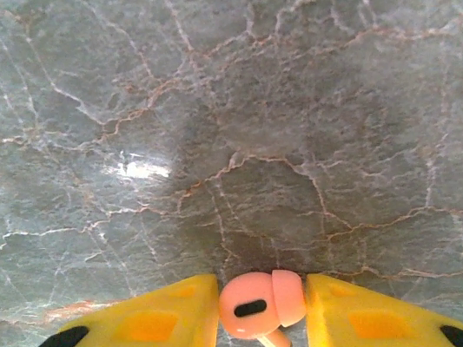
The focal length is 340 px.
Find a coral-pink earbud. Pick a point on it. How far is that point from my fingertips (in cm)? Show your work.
Where the fingertips would meet: at (262, 289), depth ~ 9.3 cm
Coral-pink earbud: at (258, 303), depth ~ 8.3 cm
Ahead = object depth - fingertip depth = 8.3 - 9.3 = -1.0 cm
Right of the fingertips ~ -0.1 cm
Down from the fingertips ~ 0.0 cm
Distance = sqrt(ahead**2 + right**2 + down**2) = sqrt((-1.0)**2 + (-0.1)**2 + 0.0**2) = 1.0 cm
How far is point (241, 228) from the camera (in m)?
0.085
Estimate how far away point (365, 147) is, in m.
0.071
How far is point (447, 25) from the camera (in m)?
0.059
